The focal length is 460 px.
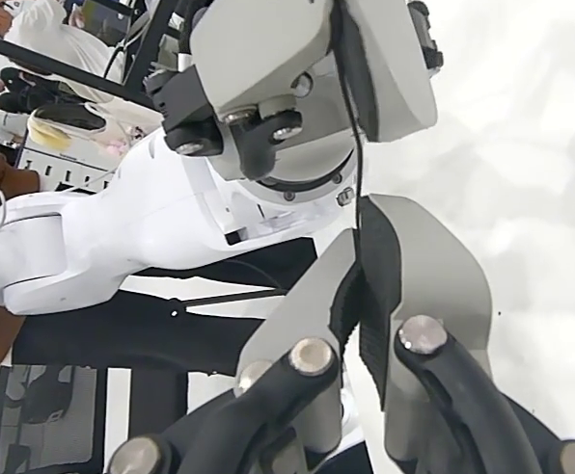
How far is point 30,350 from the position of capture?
2.807 ft

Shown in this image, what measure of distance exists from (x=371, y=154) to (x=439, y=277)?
34.9 centimetres

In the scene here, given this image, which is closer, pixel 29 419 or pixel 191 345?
pixel 191 345

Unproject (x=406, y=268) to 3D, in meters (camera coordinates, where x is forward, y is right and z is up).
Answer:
(0.095, 0.024, -0.007)

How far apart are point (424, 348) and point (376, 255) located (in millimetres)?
31

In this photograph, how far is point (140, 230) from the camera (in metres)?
0.384

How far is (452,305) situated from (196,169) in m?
0.262

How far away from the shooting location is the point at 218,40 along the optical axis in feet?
0.345

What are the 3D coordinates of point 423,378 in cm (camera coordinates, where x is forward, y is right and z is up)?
(7.9, 2.3, -2.4)

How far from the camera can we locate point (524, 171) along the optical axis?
28.2cm

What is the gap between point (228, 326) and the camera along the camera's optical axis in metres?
1.083

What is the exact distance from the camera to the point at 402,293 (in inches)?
3.62

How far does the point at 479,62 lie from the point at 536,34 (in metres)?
0.051

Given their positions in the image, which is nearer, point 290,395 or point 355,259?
point 290,395

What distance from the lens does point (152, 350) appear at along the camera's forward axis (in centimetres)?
98.3

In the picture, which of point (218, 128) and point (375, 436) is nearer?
point (218, 128)

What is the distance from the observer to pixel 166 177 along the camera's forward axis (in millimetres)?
347

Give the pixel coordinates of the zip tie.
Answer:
[356,157]
